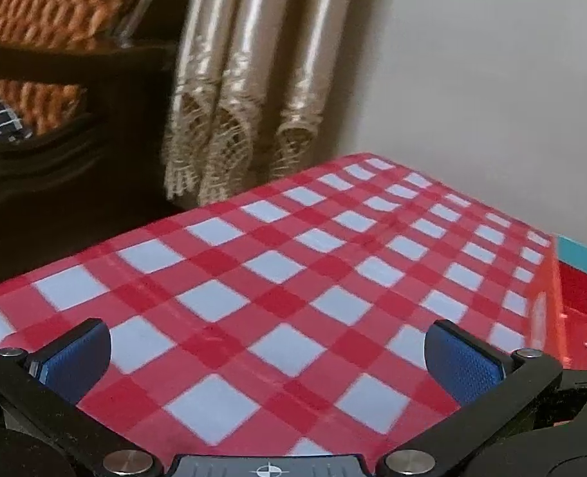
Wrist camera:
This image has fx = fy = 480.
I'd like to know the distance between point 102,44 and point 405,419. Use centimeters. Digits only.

60.5

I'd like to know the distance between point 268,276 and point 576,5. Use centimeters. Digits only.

50.2

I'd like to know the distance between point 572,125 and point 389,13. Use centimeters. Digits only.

28.7

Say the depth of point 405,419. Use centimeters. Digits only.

22.6

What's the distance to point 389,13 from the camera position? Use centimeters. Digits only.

60.1

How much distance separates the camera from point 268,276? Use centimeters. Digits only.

31.0

